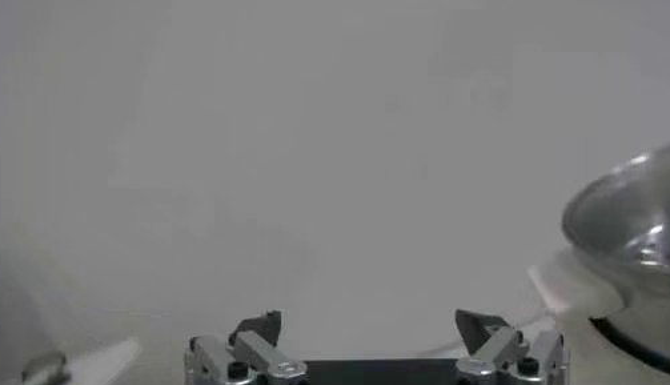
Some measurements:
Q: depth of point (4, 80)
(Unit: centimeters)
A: 66.4 centimeters
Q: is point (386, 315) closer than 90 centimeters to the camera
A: yes
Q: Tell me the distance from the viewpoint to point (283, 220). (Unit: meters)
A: 0.644 meters
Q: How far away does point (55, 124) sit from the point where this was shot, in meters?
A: 0.666 meters
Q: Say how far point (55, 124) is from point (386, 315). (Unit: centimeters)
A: 57.3 centimeters
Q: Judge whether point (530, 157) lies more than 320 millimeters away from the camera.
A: yes
